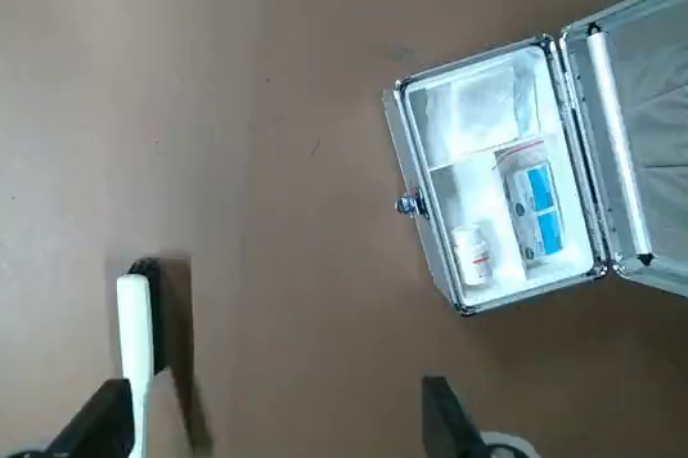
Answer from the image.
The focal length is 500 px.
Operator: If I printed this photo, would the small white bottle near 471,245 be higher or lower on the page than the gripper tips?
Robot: The small white bottle near 471,245 is higher in the photo.
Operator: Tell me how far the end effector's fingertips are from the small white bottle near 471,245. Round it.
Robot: It measures 39cm.
